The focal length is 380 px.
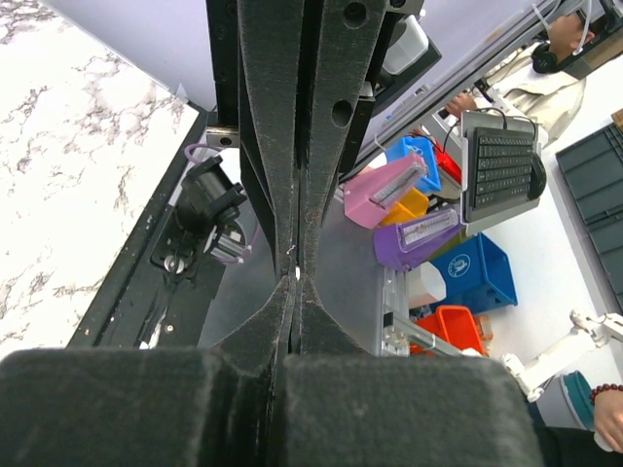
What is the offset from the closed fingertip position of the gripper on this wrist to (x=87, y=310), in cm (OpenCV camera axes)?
(-28.1, 7.3, 32.9)

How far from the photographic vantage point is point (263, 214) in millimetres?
182

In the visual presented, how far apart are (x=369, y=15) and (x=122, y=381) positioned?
5.08 inches

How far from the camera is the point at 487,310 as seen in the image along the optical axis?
2.341 meters

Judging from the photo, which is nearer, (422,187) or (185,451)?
(185,451)

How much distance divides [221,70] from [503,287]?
2.469m

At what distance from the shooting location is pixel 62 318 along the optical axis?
45.7 centimetres

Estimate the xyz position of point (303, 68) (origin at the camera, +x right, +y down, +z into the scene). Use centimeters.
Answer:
(-0.4, -6.1, 13.7)

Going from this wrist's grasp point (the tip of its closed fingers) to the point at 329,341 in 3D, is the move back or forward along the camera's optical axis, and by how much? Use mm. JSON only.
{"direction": "back", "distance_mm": 63}

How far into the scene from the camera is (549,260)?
2.256m

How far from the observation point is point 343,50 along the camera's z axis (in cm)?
13.0

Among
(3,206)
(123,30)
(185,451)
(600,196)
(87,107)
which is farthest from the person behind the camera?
(600,196)

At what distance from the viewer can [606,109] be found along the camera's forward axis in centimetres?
233.6

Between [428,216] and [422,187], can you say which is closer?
[428,216]

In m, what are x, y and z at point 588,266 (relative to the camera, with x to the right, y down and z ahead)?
(1.500, 0.153, 2.062)

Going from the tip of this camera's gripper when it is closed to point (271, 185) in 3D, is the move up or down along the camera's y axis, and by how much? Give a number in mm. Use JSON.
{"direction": "up", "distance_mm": 39}

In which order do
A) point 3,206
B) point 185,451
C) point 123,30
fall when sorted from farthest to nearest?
point 123,30
point 3,206
point 185,451

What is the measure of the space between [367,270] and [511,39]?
0.520m

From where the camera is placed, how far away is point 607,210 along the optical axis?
2.049 m

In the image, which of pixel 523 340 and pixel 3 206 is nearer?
pixel 3 206

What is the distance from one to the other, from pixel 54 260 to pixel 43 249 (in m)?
0.019

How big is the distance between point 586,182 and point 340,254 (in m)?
2.100

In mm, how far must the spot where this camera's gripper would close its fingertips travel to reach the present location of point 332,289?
642

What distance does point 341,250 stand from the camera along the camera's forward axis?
85.4 centimetres

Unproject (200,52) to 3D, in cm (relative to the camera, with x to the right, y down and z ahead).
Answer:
(-21.7, -35.4, 72.0)

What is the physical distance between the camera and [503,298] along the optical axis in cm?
218.8

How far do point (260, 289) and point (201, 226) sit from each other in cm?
15.3
